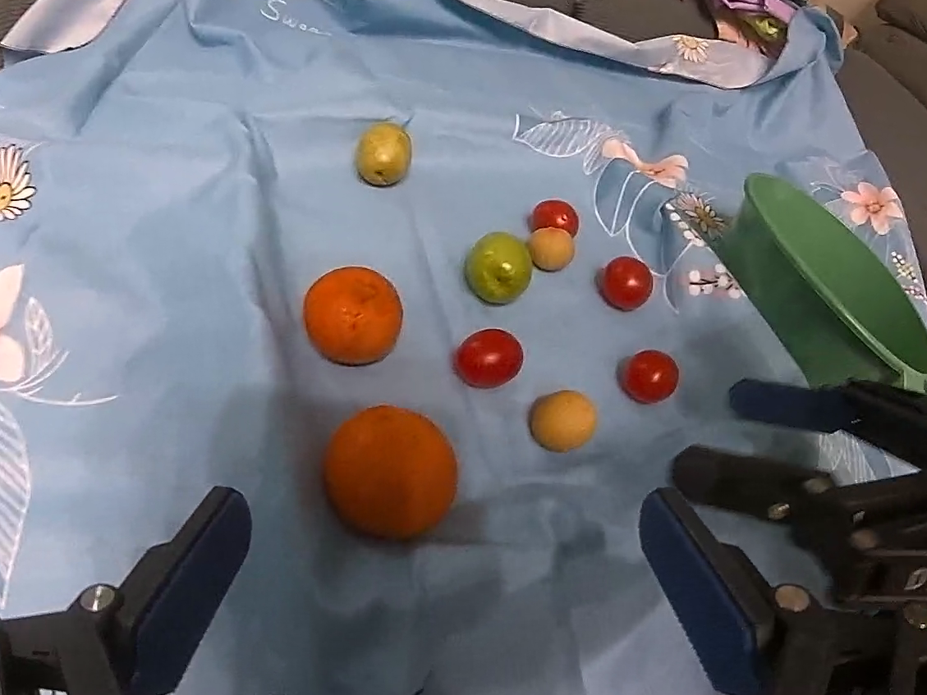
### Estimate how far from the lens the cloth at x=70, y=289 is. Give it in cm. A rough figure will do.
18 cm

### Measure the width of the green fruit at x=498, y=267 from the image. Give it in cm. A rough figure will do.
3 cm

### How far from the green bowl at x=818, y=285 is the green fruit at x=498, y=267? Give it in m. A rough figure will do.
0.18 m

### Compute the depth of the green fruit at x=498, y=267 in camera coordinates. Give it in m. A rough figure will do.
0.24 m

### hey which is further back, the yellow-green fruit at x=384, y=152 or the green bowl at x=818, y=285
the yellow-green fruit

